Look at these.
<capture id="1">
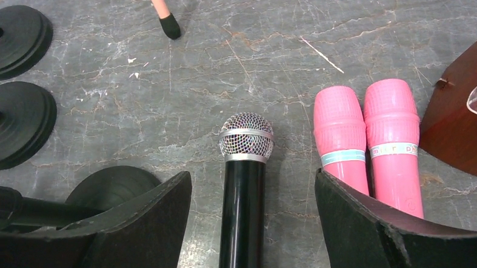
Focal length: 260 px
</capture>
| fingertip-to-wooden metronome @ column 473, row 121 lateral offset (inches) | 6 to the right |
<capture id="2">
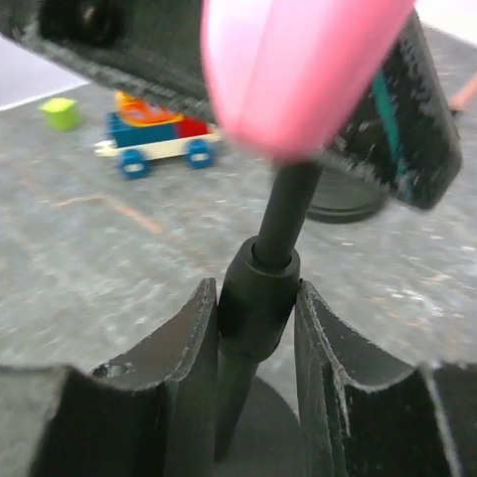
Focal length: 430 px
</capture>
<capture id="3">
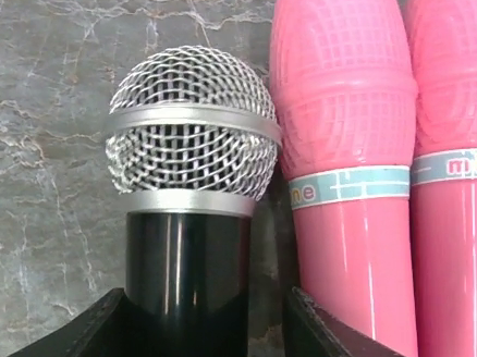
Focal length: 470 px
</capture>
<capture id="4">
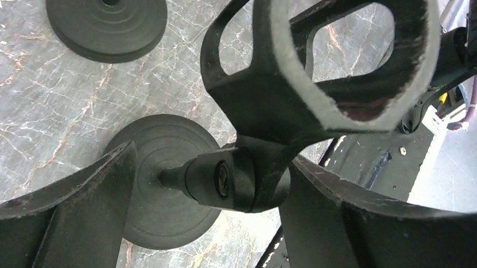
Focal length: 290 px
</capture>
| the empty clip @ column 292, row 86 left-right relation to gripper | right |
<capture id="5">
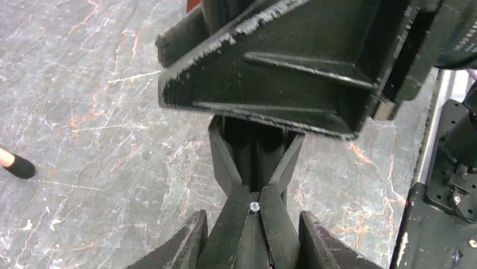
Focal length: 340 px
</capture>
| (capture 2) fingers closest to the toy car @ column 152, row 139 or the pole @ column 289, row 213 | pole |
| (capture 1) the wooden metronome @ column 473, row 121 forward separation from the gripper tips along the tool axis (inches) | 2 |
